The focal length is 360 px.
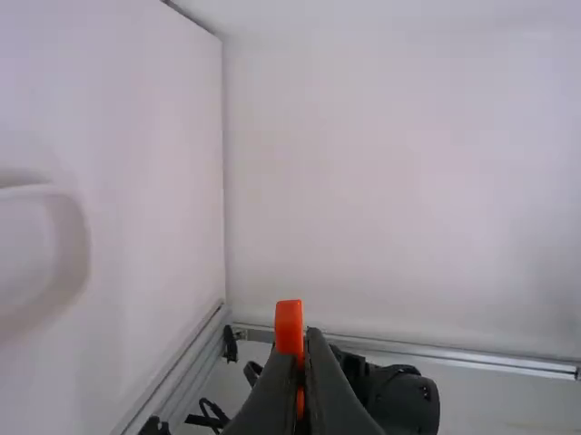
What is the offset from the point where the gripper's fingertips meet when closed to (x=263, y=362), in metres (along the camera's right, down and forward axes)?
(-0.099, 0.368, 0.910)

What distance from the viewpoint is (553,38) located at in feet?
2.448

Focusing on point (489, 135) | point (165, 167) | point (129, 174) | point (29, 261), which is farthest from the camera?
point (489, 135)

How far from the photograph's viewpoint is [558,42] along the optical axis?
74.6 cm

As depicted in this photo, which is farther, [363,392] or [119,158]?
[119,158]

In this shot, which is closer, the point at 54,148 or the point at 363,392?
the point at 363,392

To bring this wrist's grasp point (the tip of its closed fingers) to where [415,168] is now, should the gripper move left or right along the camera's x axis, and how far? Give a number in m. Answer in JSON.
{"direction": "right", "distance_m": 0.284}

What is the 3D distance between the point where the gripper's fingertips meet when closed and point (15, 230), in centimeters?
39.4

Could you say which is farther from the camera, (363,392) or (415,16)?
(415,16)

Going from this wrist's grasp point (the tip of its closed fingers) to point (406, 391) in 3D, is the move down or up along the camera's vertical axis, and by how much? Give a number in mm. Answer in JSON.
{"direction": "down", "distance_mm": 103}

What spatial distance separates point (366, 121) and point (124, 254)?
607 millimetres

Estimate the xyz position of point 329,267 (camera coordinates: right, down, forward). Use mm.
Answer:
(83, 127, 962)

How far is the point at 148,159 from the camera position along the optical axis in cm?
59.1

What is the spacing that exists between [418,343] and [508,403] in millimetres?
290

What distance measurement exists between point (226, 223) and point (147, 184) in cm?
39.7

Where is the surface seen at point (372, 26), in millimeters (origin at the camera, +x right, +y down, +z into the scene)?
(160, -420, 761)

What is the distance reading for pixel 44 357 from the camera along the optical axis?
16.11 inches

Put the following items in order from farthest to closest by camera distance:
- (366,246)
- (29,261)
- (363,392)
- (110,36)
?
(366,246) > (110,36) > (29,261) > (363,392)

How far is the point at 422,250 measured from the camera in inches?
35.70

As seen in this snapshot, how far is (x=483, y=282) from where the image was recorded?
0.897 m

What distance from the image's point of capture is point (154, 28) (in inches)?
22.97

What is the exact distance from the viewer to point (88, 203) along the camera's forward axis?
0.462 meters

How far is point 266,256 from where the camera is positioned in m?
0.985

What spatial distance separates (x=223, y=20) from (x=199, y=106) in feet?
0.611

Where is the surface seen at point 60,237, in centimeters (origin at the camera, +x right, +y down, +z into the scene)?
(-27.6, 2.0, 40.7)

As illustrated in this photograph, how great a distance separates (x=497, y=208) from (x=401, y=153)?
0.265m

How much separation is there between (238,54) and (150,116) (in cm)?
38.0
